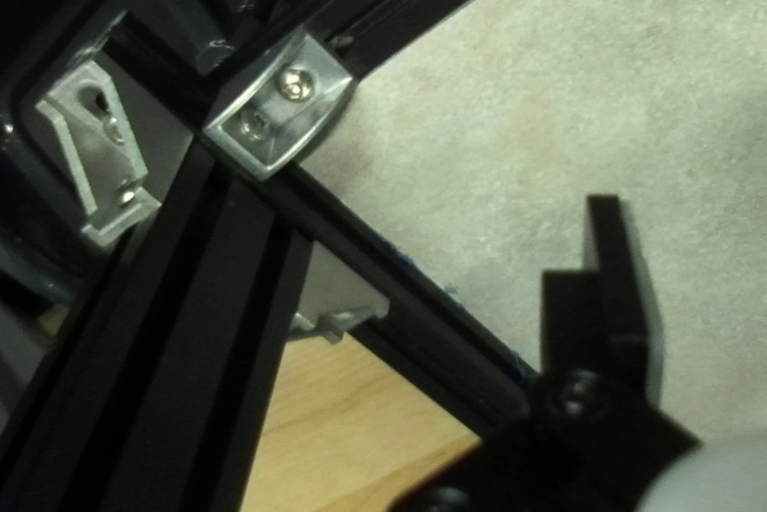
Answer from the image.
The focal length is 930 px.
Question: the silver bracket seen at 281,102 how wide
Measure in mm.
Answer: 23 millimetres

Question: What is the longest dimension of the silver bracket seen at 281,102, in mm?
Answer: 35 millimetres

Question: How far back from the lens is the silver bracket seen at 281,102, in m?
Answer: 0.226 metres

